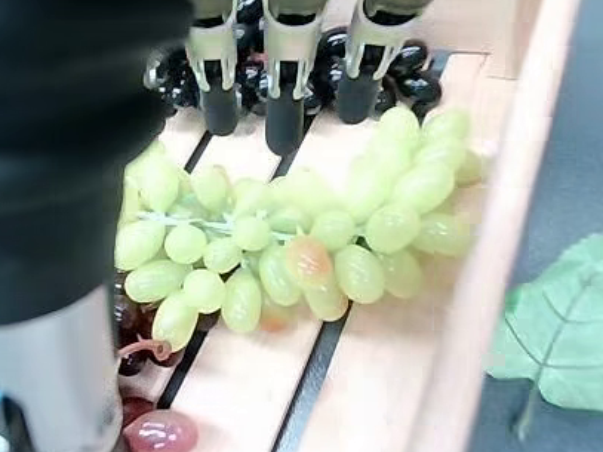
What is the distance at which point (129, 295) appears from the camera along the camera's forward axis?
0.223 metres

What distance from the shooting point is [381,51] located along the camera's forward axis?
0.150 metres

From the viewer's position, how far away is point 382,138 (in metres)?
0.243

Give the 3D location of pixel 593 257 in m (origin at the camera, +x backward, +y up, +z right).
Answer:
(-0.278, -0.017, 0.151)

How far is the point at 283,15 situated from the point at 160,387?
18.4cm

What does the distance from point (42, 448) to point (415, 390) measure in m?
0.184

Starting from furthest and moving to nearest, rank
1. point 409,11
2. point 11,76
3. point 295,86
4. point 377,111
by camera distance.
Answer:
point 377,111 > point 295,86 > point 409,11 > point 11,76

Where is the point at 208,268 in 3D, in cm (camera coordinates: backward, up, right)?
(-22.4, -2.1, -4.5)

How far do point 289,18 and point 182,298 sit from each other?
0.451ft

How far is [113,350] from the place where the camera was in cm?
7.5

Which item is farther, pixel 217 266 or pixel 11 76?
pixel 217 266

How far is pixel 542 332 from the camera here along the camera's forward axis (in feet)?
0.849

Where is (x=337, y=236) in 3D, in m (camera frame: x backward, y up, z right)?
(-0.224, -0.005, 0.016)

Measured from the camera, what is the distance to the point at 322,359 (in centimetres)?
23.2

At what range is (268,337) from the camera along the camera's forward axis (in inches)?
9.36

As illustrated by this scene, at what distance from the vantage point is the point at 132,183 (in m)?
0.234

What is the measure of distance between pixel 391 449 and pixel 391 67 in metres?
0.217

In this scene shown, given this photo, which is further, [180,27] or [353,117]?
[353,117]

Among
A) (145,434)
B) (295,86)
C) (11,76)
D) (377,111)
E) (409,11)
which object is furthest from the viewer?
(377,111)

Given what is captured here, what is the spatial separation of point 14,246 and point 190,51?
0.107m

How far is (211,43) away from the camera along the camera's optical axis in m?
0.139

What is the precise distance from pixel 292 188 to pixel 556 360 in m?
0.152

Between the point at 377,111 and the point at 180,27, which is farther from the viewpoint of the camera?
the point at 377,111
